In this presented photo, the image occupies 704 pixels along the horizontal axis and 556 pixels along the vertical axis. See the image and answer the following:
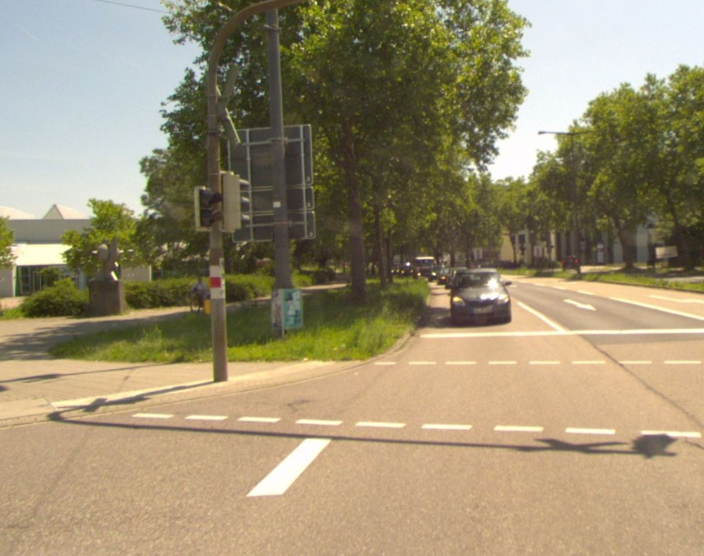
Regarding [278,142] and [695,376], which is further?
[278,142]

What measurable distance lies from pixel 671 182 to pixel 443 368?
3964 centimetres

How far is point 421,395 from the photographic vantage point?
8.23 meters

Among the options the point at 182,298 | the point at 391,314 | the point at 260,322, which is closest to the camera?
the point at 391,314

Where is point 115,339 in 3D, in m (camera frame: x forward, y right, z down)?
(18.61, -6.06, 1.66)

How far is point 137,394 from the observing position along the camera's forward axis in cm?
971

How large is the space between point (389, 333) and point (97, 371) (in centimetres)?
580

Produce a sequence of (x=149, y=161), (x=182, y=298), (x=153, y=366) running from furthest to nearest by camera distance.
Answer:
(x=149, y=161) > (x=182, y=298) > (x=153, y=366)

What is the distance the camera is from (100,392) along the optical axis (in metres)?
10.2

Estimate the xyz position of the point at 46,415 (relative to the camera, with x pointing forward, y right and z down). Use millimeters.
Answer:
(8782, -3641, 1722)

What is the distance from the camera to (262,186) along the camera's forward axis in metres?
14.8

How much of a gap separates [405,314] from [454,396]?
12324 mm

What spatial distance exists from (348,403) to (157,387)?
3.63m

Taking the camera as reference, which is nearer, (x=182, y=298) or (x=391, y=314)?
(x=391, y=314)

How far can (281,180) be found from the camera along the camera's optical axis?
1420cm

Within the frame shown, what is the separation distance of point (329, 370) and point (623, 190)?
37.4 metres

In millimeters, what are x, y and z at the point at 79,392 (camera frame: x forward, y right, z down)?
(10328, -3850, 1699)

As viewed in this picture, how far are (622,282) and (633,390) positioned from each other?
28.1 metres

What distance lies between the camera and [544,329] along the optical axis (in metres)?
15.2

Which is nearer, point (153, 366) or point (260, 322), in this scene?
point (153, 366)

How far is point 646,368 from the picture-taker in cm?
889

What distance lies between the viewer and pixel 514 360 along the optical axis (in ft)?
35.3

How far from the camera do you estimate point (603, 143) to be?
4629 cm
